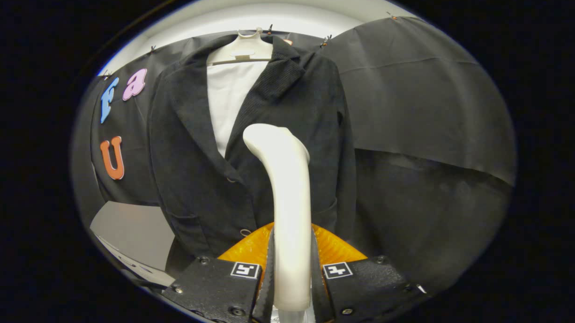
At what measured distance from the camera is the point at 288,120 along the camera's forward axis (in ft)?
0.774

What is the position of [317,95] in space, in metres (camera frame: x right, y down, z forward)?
(0.050, -0.135, 0.239)

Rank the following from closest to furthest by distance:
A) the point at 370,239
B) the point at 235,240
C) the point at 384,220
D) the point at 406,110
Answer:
the point at 235,240
the point at 406,110
the point at 384,220
the point at 370,239

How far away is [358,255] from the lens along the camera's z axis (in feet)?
0.241

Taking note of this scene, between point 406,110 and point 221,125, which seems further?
point 406,110

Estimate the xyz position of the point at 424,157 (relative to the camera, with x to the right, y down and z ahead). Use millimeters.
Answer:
(374, -18, 285)

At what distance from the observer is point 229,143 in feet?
0.719

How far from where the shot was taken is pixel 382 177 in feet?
1.507

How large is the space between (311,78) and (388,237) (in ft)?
2.187

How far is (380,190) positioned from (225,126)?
1.775 ft

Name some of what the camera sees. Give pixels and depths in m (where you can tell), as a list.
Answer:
- dark corduroy jacket (197, 181): 0.220 m
- pale hanger (242, 47)
- white shirt (228, 94): 0.218 m
- cream garment steamer (287, 200)

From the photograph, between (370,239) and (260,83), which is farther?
(370,239)

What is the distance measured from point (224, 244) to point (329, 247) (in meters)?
0.260

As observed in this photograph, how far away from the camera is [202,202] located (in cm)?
22.7

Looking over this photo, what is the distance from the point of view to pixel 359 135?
516 millimetres

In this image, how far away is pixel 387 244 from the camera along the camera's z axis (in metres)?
0.426

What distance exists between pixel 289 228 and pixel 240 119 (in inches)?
7.31

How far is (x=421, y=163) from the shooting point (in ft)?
1.015
